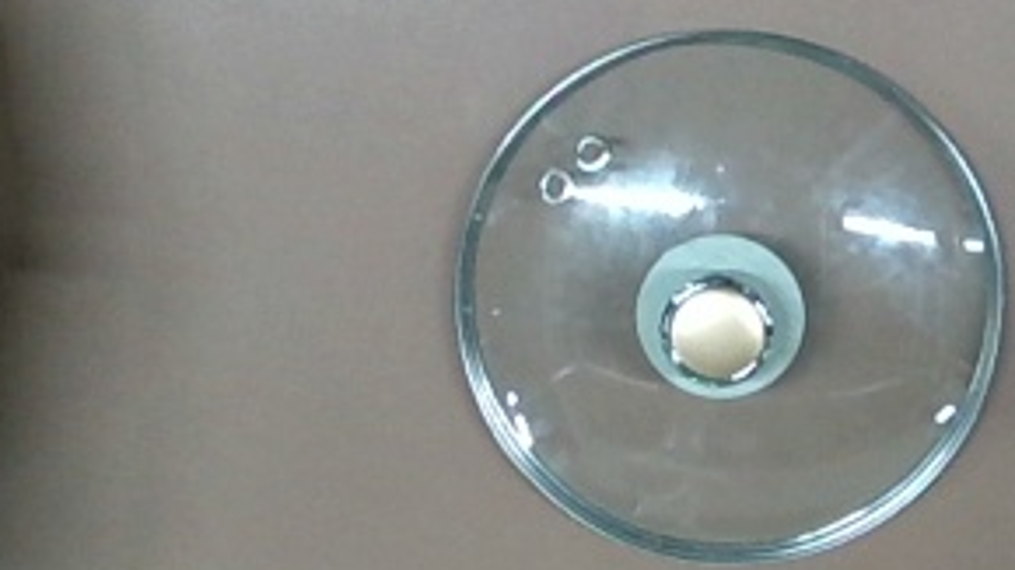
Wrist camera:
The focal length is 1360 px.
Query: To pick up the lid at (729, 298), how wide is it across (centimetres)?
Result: Around 24 cm
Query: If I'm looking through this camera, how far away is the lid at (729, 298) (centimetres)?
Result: Around 57 cm
